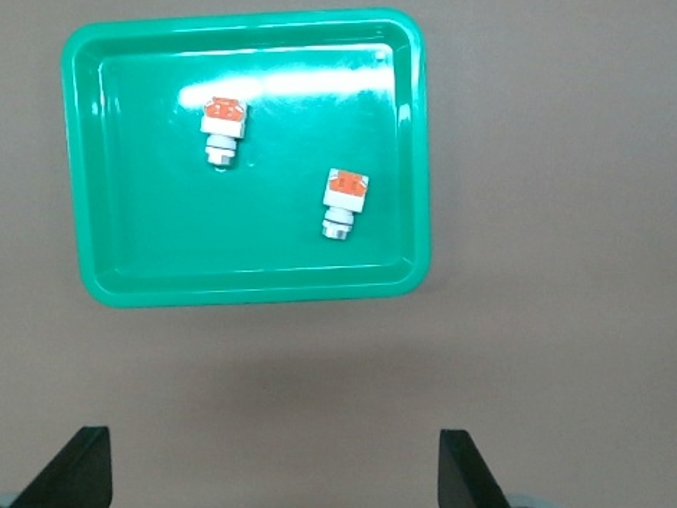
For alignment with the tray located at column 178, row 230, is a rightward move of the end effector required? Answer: No
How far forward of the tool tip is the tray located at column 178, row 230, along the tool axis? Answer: Approx. 0.389 m
